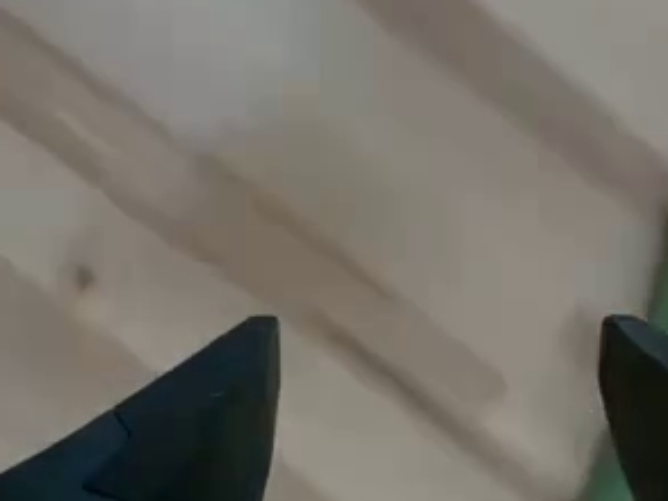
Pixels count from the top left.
1. Quick sanity check: point (201, 23) more than 30 cm out from the camera? (yes/no)
no
2. What is the depth value of point (393, 263) in centimeters? A rough figure will do.
20
3. What's the distance from my viewpoint to point (500, 101) in centimeters? A rough figure will do.
19
4. Length of the straight line joining point (233, 253) and point (201, 23) in centimeters? A rough figure will do.
6
5. From the camera, how far is point (270, 281) in centimeters? A rough figure will do.
20
6. Depth estimate for point (552, 445), please. In centimeters, please. A rough figure will do.
21
